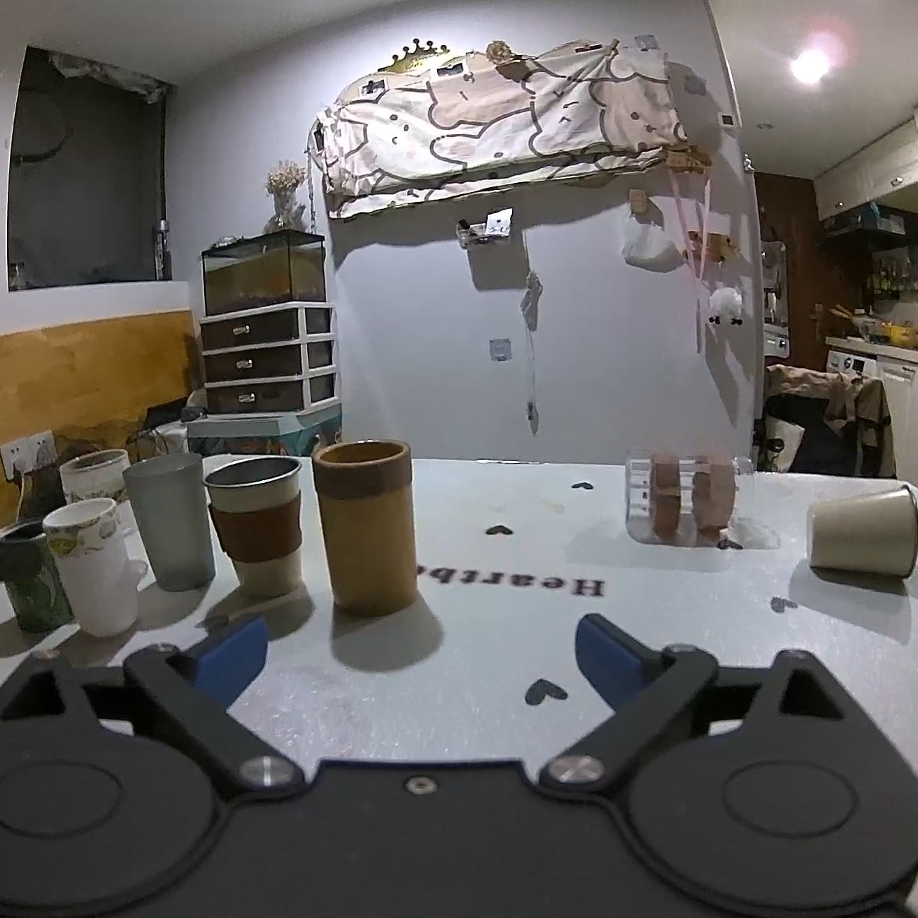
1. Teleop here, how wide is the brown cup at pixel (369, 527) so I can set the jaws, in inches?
2.7
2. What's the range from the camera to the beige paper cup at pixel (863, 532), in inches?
12.9
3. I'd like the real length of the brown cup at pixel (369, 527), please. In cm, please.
13.6
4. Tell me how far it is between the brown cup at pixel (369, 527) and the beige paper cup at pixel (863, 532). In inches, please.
16.2
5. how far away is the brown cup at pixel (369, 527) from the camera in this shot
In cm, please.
36.7
